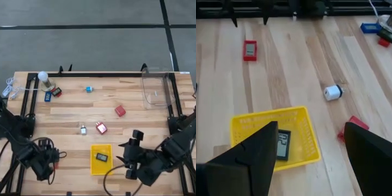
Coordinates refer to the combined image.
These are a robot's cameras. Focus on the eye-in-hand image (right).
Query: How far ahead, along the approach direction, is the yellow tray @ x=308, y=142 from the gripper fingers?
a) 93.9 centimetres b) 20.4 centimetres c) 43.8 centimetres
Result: b) 20.4 centimetres
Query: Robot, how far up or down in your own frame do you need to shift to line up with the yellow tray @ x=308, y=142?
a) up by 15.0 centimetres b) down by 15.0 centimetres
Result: b) down by 15.0 centimetres
